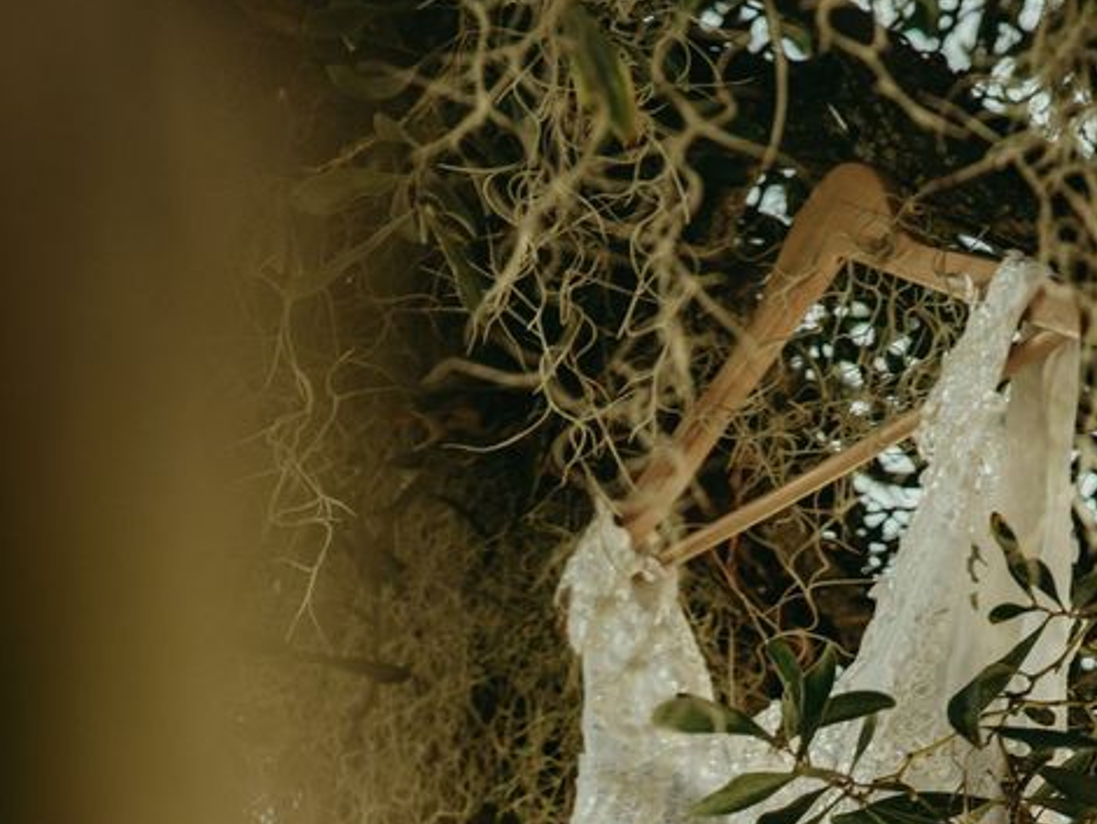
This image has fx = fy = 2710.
distance the green leaf at (920,818) to the wooden hanger at (783,309): 1.1 feet
